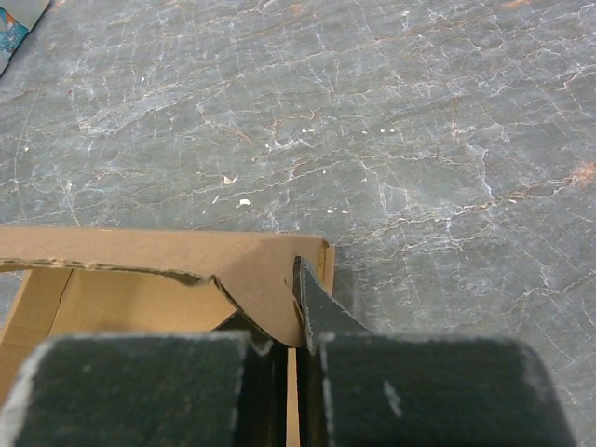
range to the spot at (x=421, y=115) ... 10.8 in
point-to-point distance the spot at (x=493, y=143)–the spot at (x=109, y=67) ... 14.2 in
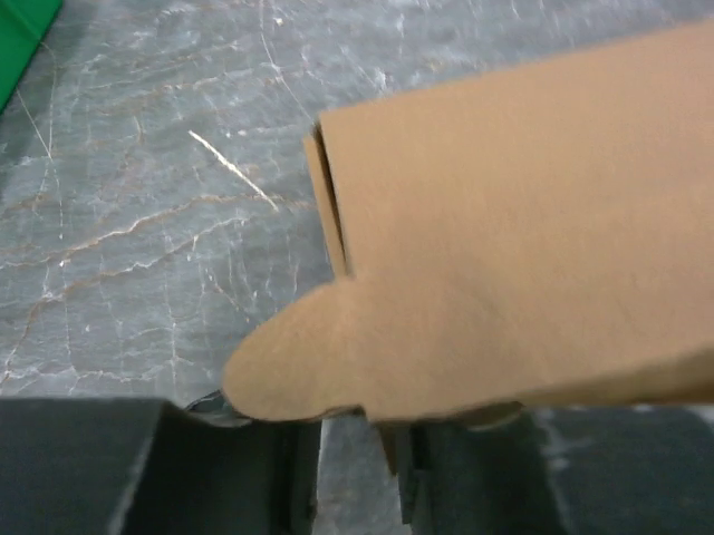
range to the spot at (x=191, y=250) ... 7.7 in
point-to-point distance the spot at (x=143, y=291)–the spot at (x=387, y=116) ... 5.0 in
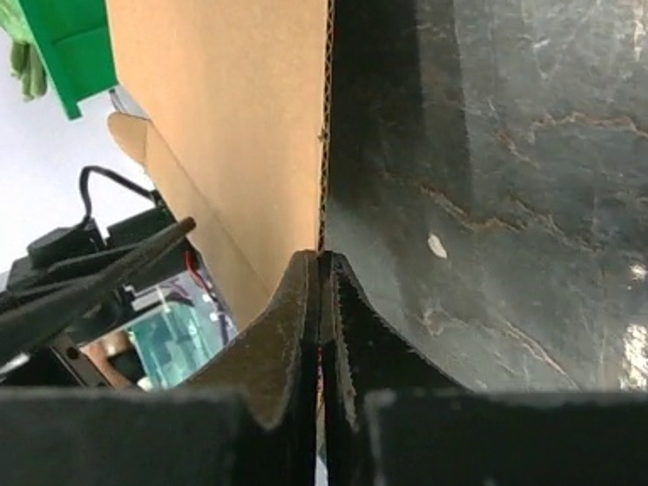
range to the spot at (x=532, y=386) ... 6.0 in
point-to-point distance the spot at (x=581, y=49)–the spot at (x=567, y=336) ... 2.3 in
